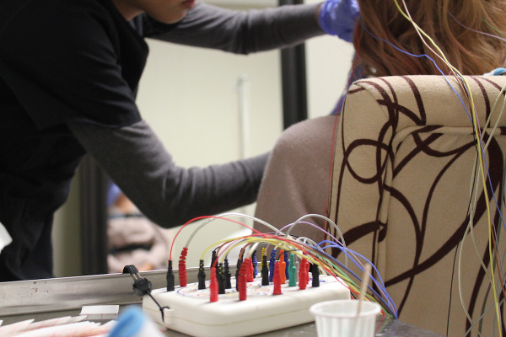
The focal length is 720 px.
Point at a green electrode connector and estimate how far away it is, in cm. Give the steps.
Pixel: (292, 271)
Endpoints: (292, 254), (292, 286)
Size in the image = 286 - 254 = 32 px
Real size ≈ 3.2 cm
Distance = focal length × real size / size in the image = 720 × 3.2 / 32 = 72.0 cm
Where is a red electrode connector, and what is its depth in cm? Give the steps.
Pixel: (243, 279)
Endpoints: (240, 300), (246, 258)
Size in the image = √((246 - 240)² + (300 - 258)²) = 42 px
Real size ≈ 3.9 cm
Distance = focal length × real size / size in the image = 720 × 3.9 / 42 = 66.9 cm
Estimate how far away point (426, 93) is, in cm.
75.1
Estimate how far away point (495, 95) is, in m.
0.775
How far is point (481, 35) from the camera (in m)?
1.033
